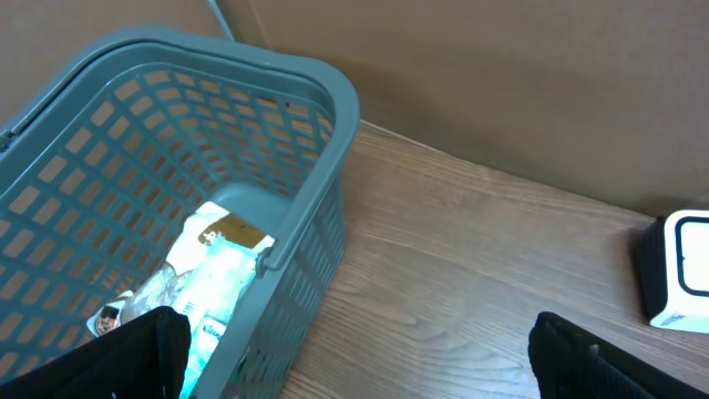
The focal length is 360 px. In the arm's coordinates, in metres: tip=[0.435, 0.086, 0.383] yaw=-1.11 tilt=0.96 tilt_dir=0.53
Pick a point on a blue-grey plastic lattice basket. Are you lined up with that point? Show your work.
Blue-grey plastic lattice basket: pixel (181, 120)
Where the gripper would land if it went straight down: (384, 382)
Error right in the picture ~ -0.233 m
Error up in the picture ~ 0.278 m
Picture right, in the arm's axes = (cos(yaw), sin(yaw)) = (cos(-1.11), sin(-1.11)) = (0.445, -0.896)
Picture up, in the arm's axes = (-sin(yaw), cos(yaw)) = (0.896, 0.445)
Move = error right * picture right + error up * picture up = -0.233 * (0.445, -0.896) + 0.278 * (0.896, 0.445) = (0.145, 0.332) m
Goal = tip + move = (0.435, 0.086) + (0.145, 0.332) = (0.580, 0.418) m
Distance to move = sqrt(0.145**2 + 0.332**2) = 0.362 m
Lined up (within 0.02 m)? 0.362 >= 0.02, so no
